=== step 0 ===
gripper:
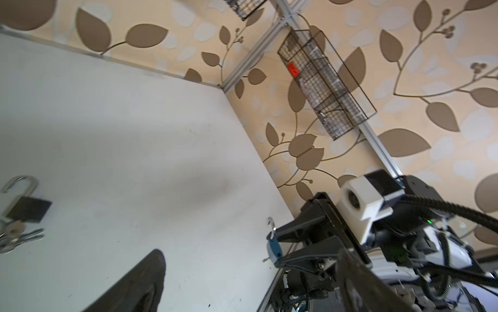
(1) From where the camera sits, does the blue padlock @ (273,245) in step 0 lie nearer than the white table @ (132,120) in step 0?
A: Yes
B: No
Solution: A
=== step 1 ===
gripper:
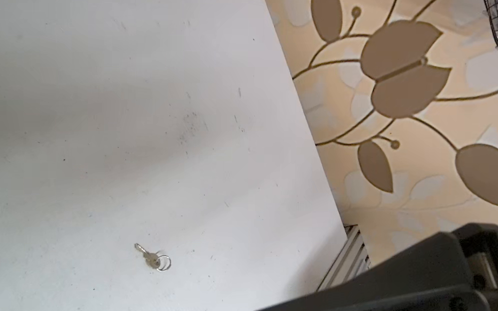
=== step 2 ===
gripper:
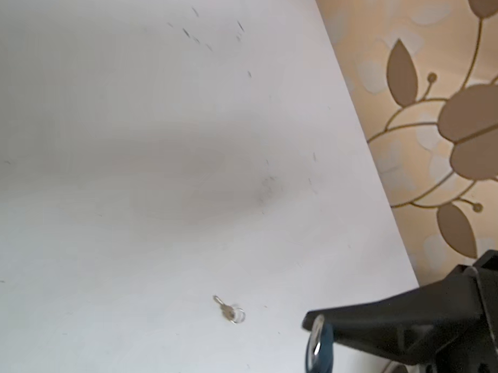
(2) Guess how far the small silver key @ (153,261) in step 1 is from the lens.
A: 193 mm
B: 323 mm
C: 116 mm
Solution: B
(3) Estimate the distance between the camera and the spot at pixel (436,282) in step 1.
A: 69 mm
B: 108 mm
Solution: B
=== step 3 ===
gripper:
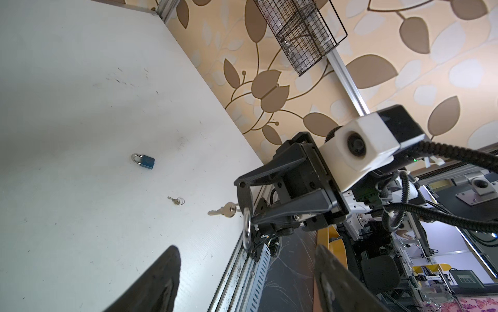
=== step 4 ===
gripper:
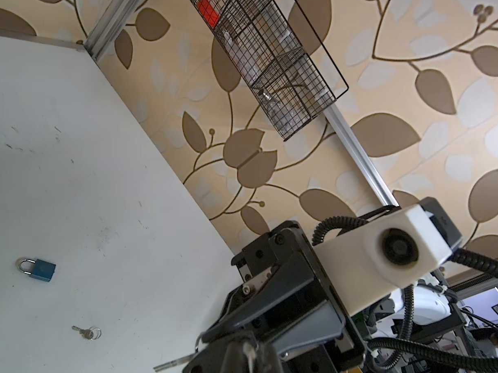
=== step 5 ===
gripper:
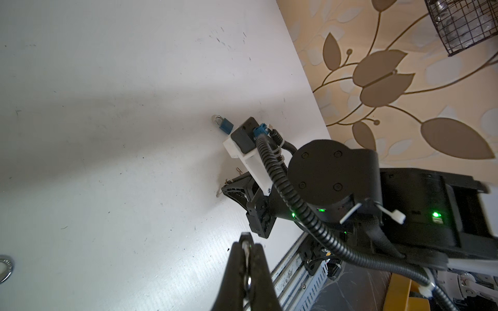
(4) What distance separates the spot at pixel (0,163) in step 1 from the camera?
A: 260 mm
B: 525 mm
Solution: A
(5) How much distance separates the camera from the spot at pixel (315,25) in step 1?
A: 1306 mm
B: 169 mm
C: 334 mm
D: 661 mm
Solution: D
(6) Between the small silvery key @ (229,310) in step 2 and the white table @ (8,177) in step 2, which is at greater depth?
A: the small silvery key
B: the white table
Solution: A
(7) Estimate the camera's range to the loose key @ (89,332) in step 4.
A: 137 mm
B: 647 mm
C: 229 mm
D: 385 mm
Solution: D
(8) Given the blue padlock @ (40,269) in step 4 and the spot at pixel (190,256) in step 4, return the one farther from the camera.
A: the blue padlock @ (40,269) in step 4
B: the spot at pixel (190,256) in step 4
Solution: B
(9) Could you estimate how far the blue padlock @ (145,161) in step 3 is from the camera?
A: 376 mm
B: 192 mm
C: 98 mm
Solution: A
